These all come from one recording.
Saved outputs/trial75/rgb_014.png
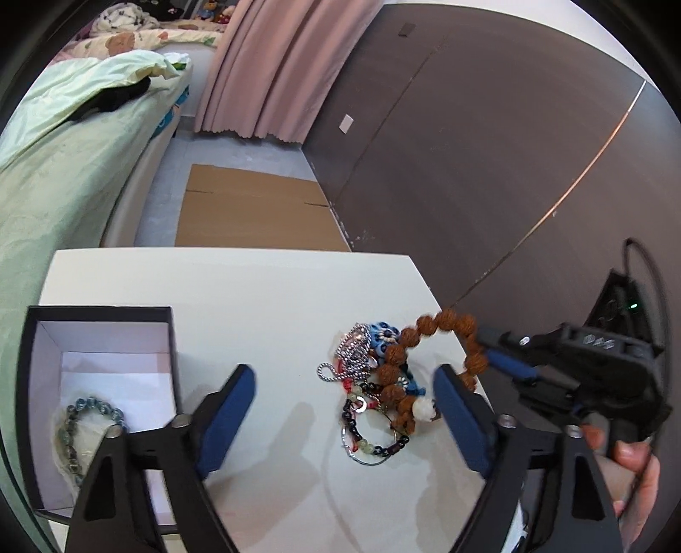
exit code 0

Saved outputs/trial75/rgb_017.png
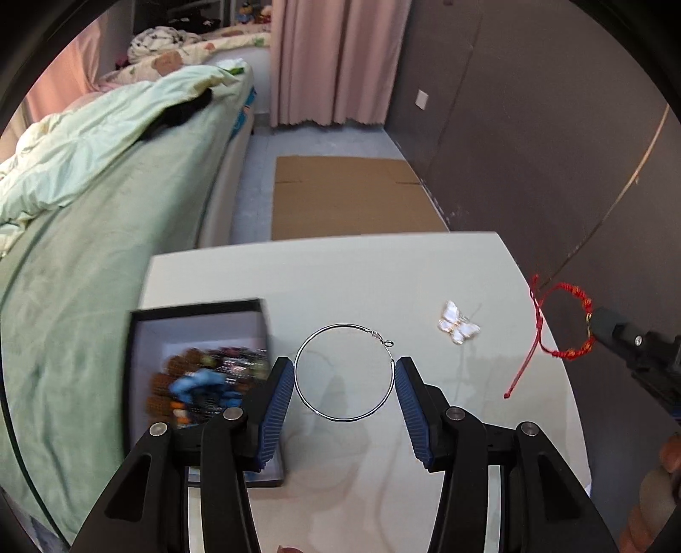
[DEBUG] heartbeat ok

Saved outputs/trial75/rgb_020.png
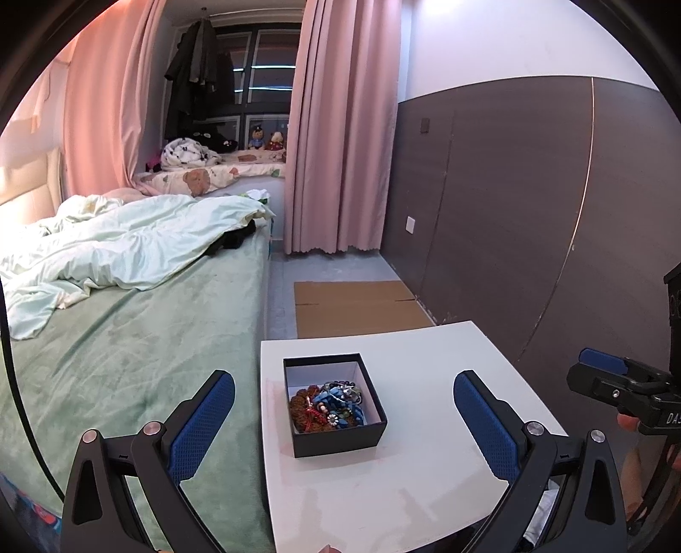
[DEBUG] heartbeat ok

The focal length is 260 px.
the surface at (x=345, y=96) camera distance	128 centimetres
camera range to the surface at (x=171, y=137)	149 centimetres
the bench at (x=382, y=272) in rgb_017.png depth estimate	26 centimetres
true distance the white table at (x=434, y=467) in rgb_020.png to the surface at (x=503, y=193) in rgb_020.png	91 centimetres
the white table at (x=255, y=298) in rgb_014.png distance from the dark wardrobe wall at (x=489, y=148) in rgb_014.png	71 centimetres
